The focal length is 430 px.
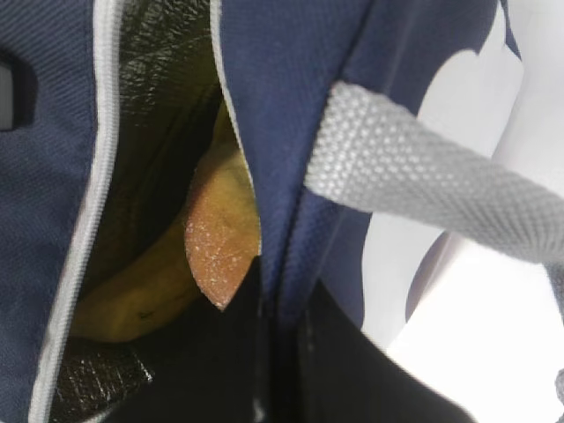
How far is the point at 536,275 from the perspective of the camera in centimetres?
25.8

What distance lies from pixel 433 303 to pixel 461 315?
0.018 metres

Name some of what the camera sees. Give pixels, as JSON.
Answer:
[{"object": "golden-brown bread", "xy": [221, 242]}, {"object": "yellow banana", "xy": [133, 304]}]

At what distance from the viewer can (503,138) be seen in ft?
0.891

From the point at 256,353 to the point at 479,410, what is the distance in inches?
9.77

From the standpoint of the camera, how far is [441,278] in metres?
0.279

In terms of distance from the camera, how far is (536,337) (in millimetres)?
255

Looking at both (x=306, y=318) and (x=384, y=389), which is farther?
(x=306, y=318)

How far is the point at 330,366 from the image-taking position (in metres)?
0.069

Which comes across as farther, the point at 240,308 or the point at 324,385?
the point at 240,308

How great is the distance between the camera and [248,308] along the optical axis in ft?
0.291

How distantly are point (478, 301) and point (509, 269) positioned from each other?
0.027 meters

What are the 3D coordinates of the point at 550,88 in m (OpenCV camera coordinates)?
(0.161, -0.065, 0.264)

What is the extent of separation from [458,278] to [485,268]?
1.7 cm

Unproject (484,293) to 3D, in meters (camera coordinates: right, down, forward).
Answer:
(0.123, 0.060, 0.268)

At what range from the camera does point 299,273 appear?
0.088m

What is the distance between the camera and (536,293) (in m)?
0.257

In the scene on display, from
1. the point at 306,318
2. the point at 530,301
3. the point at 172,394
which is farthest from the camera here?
the point at 530,301
